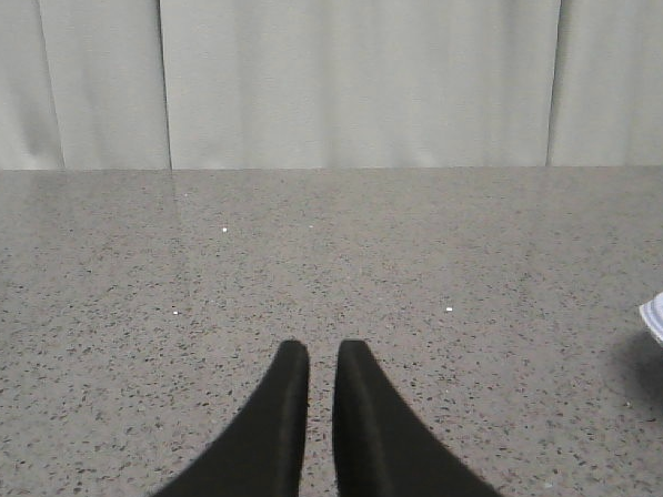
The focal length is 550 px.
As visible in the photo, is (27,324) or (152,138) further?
(152,138)

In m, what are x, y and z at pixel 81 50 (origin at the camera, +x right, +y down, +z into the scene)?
(-0.267, -0.212, 0.577)

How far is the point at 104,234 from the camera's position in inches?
17.59

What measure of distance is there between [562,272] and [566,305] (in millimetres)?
48

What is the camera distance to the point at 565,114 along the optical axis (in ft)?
2.060

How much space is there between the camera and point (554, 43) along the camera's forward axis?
600mm

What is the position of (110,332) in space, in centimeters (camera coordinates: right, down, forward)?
(-12.6, 4.7, 31.4)

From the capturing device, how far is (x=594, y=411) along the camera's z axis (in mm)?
255

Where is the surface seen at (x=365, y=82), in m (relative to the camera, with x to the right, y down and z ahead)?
(0.039, -0.189, 0.617)

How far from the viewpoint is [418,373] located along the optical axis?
0.279 m

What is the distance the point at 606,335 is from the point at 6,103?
626mm

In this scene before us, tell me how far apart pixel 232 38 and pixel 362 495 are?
573 mm

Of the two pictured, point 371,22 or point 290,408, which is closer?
point 290,408

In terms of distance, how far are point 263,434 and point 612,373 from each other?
0.254 m

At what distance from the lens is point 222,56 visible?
22.89 inches

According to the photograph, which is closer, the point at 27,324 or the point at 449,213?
the point at 27,324

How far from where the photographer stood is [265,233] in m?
0.450

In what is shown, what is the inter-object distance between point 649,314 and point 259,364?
0.620ft

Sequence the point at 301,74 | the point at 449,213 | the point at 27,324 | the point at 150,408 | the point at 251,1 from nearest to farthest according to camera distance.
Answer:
1. the point at 150,408
2. the point at 27,324
3. the point at 449,213
4. the point at 251,1
5. the point at 301,74

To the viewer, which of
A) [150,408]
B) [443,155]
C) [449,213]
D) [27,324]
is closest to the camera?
[150,408]

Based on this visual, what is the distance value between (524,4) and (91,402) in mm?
562

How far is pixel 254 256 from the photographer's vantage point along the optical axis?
16.01 inches

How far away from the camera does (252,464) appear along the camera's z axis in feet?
0.233
